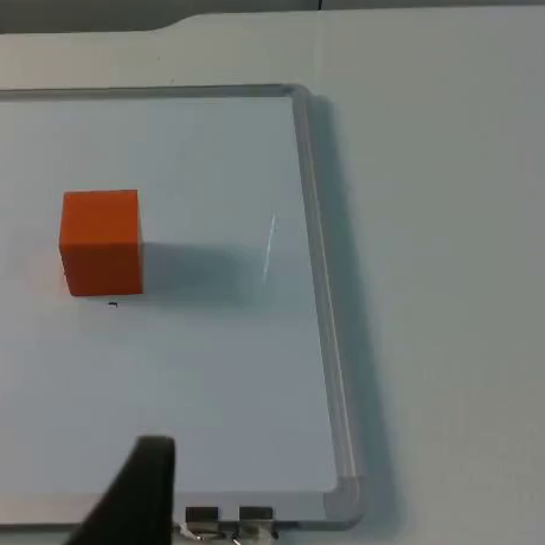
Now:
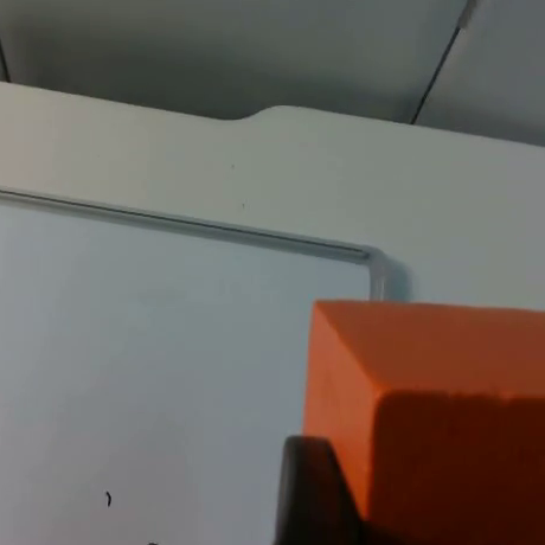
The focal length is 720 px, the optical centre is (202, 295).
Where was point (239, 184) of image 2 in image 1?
[166, 63]
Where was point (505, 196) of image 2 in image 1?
[406, 40]
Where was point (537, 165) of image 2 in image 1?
[430, 18]
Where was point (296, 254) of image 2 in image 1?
[223, 97]
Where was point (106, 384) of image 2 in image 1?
[57, 202]
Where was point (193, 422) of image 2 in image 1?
[142, 217]
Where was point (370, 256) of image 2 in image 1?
[291, 90]
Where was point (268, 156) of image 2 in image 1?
[190, 43]
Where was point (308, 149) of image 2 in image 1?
[225, 34]
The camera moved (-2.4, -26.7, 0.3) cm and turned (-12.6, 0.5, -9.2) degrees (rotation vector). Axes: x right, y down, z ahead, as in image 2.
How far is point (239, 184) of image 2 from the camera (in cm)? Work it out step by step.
In image 1: (166, 63)
Lens distortion: small
With the camera's turn undone = (166, 63) rotated by (12.6, -0.5, 9.2) degrees = (211, -132)
Shift in y = -132 - 184 = -316 px
Pixels from centre = -132 - 295 = -427 px
Depth = (focal length · move down - pixels from centre · move ahead) / shift = (720 · (-26.7) - (-427) · 0.3) / (-316) = (-19224 - (-128.1)) / (-316) = -19095.9 / (-316) = 60.4 cm
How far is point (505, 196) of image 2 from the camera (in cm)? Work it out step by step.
In image 1: (406, 40)
Lens distortion: small
With the camera's turn undone = (406, 40) rotated by (12.6, -0.5, 9.2) degrees = (476, -113)
Shift in y = -113 - 196 = -309 px
Pixels from centre = -113 - 295 = -408 px
Depth = (focal length · move down - pixels from centre · move ahead) / shift = (720 · (-26.7) - (-408) · 0.3) / (-309) = (-19224 - (-122.4)) / (-309) = -19101.6 / (-309) = 61.8 cm
